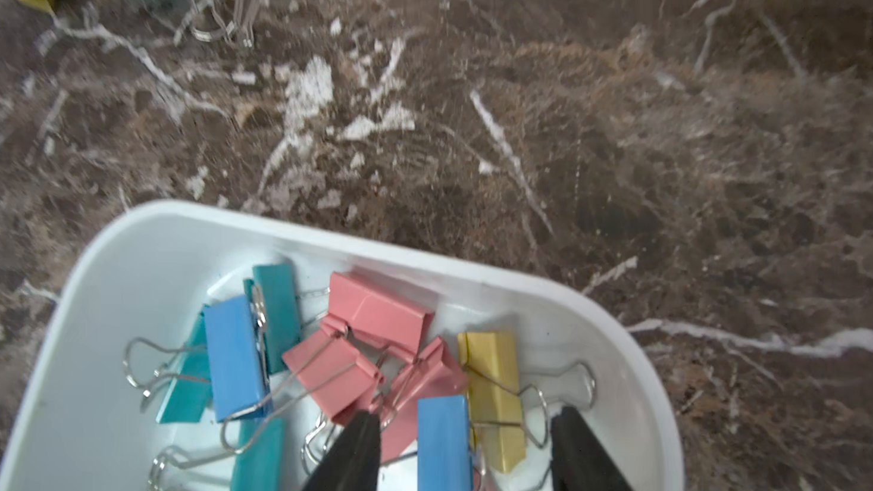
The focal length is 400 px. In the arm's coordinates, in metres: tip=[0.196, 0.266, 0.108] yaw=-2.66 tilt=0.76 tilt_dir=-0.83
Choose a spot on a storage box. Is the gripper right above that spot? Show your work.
Storage box: pixel (96, 373)
Spot straight below the gripper: (503, 386)
Gap right in the image: about -0.181 m
Gap up in the image: about 0.001 m
Image right, in the arm's axes = (cos(yaw), sin(yaw)) = (cos(-2.66), sin(-2.66)) = (-0.886, -0.463)
Image up, in the arm's axes = (-sin(yaw), cos(yaw)) = (0.463, -0.886)
Move = gap right * image right + gap up * image up = -0.181 * (-0.886, -0.463) + 0.001 * (0.463, -0.886) = (0.161, 0.083) m
New position = tip + move = (0.196, 0.266) + (0.161, 0.083) = (0.357, 0.349) m
Distance to move = sqrt(0.161^2 + 0.083^2) = 0.181 m
Lined up (within 0.02 m)? 0.181 >= 0.02, so no
